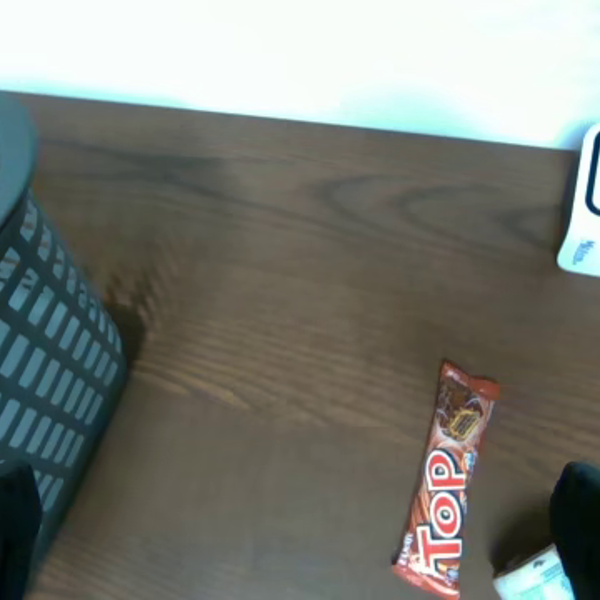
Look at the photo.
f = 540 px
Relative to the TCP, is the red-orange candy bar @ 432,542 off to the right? Yes
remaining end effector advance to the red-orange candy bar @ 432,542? 22cm
